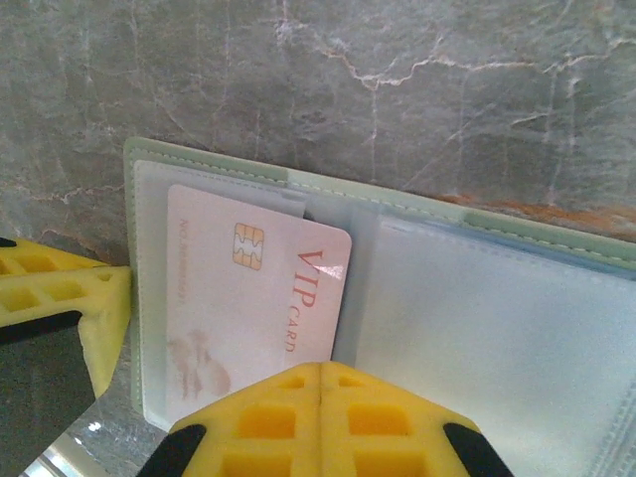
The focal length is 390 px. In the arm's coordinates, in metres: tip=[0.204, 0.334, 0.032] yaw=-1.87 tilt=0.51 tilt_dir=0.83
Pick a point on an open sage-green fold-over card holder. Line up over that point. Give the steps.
Open sage-green fold-over card holder: at (477, 328)
Where the gripper would land: (339, 362)
Gap right in the picture ≈ 0.033 m
Gap up in the picture ≈ 0.013 m
Picture right, in the arm's axes = (cos(yaw), sin(yaw)) = (cos(-1.87), sin(-1.87)) = (-0.295, -0.956)
Picture up, in the arm's axes = (-sin(yaw), cos(yaw)) = (0.956, -0.295)
Move = gap right × picture right + gap up × picture up = 0.033 × (-0.295, -0.956) + 0.013 × (0.956, -0.295) = (0.003, -0.035) m
Target = tip + move = (0.204, 0.334) + (0.003, -0.035) = (0.207, 0.299) m
Distance to move = √(0.003² + (-0.035)²) = 0.035 m
Lined up already (within 0.02 m)? 0.035 ≥ 0.02, so no
